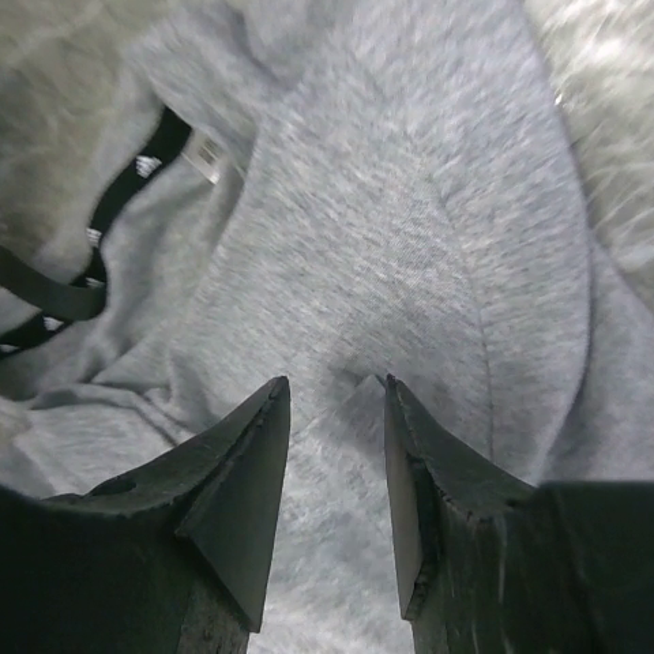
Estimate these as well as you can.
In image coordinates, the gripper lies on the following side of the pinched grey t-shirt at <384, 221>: left.
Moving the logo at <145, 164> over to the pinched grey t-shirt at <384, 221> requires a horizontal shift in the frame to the right.
